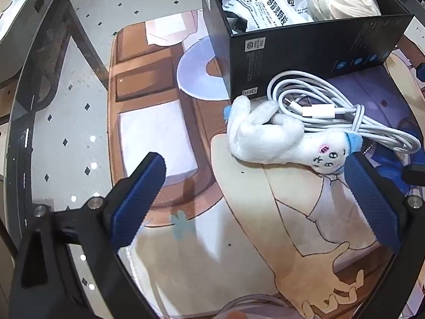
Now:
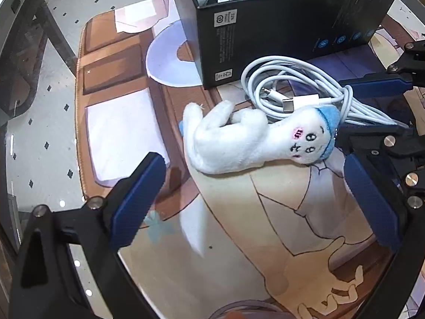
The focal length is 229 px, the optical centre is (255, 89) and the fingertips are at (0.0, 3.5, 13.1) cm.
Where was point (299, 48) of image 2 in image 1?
[319, 67]
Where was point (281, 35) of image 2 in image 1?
[303, 57]
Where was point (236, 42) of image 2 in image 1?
[263, 63]
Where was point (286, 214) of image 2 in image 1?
[299, 218]
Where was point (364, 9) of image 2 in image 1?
[380, 33]
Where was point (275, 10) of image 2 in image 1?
[299, 36]
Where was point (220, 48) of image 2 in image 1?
[248, 69]
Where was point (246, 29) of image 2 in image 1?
[272, 53]
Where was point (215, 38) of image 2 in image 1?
[244, 60]
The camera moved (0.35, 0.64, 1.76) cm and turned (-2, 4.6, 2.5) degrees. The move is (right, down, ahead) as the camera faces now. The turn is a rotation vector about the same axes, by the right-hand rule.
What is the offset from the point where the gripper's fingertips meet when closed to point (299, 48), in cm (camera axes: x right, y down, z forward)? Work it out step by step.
Match in image 1: (319, 67)
Lens distortion: small
With the camera's turn undone = (319, 67) rotated by (2, -4.6, -2.5) degrees = (299, 57)
Disparity in y = 57 - 48 = 9 px, too small to triangulate
Depth by eye ~ 17.3 cm
Right of the camera = (x - centre x) * depth / focal length = (299 - 255) * 17.3 / 229 = 3.3 cm
Down from the camera = (y - centre y) * depth / focal length = (48 - 89) * 17.3 / 229 = -3.1 cm
From the fingertips = (right, down, depth) - fingertips = (3.3, -3.1, 17.3) - (0.0, 3.5, 13.1) = (3.3, -6.6, 4.2) cm
Between the fingers? no
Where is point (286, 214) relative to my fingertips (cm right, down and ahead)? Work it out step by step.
Match in image 1: (299, 218)
Lens distortion: too large to triangulate
Depth by eye ~ 12.5 cm
Right of the camera ~ 1.9 cm
Down from the camera ~ 7.7 cm
From the fingertips = (right, down, depth) - fingertips = (1.9, 7.7, 12.5) - (0.0, 3.5, 13.1) = (1.9, 4.2, -0.6) cm
Between the fingers? no
